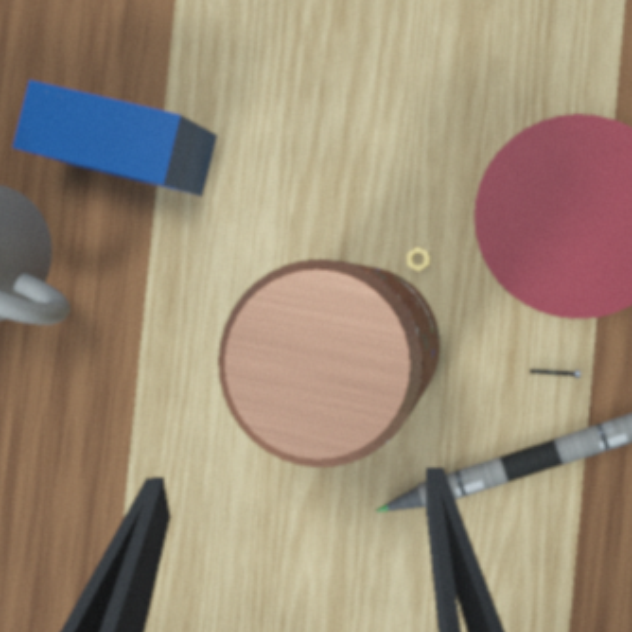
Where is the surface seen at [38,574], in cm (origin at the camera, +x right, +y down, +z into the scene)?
(-13.8, 12.9, 44.1)

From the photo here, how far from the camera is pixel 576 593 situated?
1.263ft

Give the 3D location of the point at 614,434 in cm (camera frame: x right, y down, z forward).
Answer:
(13.4, 5.3, 36.7)

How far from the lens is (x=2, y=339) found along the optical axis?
441 mm

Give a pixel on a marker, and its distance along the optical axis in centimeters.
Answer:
[551,453], 37.3 centimeters

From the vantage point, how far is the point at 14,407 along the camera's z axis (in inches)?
17.35

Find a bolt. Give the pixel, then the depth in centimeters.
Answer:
(559, 373), 38.0 centimeters

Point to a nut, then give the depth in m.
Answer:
[424,262], 0.389 m

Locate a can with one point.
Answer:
[326, 360]

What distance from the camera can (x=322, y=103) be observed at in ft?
1.319

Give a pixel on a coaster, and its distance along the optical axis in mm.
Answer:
[578,216], 374 mm

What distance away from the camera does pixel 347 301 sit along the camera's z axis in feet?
0.955

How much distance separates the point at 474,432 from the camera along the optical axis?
15.43 inches

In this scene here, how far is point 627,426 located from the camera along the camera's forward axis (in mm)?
366

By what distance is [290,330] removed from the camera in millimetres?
296

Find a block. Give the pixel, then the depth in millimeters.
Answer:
(116, 137), 372 millimeters
